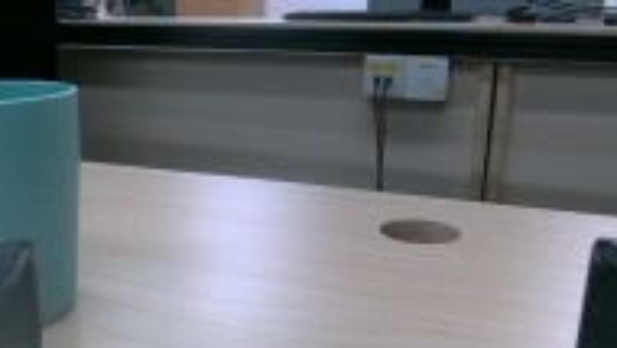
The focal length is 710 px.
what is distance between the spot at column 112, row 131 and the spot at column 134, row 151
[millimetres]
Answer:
about 78 mm
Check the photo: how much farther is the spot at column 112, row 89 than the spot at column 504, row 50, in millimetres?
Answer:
about 548 mm
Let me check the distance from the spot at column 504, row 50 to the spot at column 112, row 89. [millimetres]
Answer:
about 962 mm
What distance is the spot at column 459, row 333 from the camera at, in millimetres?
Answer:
about 308 mm
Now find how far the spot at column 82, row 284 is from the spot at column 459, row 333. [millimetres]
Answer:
about 186 mm
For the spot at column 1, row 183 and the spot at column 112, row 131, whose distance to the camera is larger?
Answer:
the spot at column 112, row 131
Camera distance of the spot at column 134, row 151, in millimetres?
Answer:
about 1737 mm
